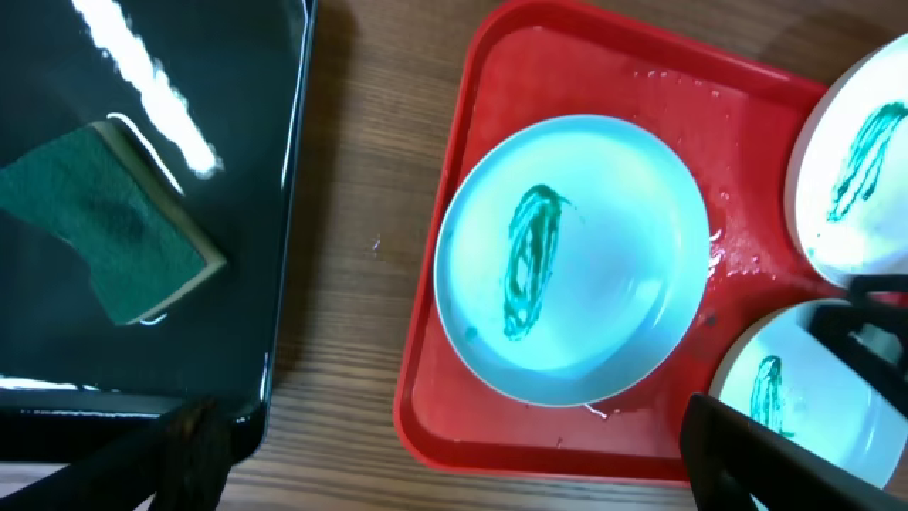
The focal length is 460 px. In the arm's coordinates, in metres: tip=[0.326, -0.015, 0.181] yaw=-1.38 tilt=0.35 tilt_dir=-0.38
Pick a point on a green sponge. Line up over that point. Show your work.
Green sponge: at (80, 186)
Where the gripper would land: (393, 261)
Gap right in the picture ≈ -0.148 m
Gap up in the picture ≈ 0.045 m
Picture right, in the arm's axes = (cos(yaw), sin(yaw)) = (cos(-1.38), sin(-1.38)) = (0.190, -0.982)
Picture up, in the arm's axes = (-sin(yaw), cos(yaw)) = (0.982, 0.190)
Move = gap right × picture right + gap up × picture up = -0.148 × (0.190, -0.982) + 0.045 × (0.982, 0.190) = (0.016, 0.154) m
New position = tip + move = (0.326, -0.015) + (0.016, 0.154) = (0.342, 0.139) m
Length of the move = √(0.016² + 0.154²) = 0.155 m
Already lined up (within 0.02 m)? 0.155 ≥ 0.02, so no
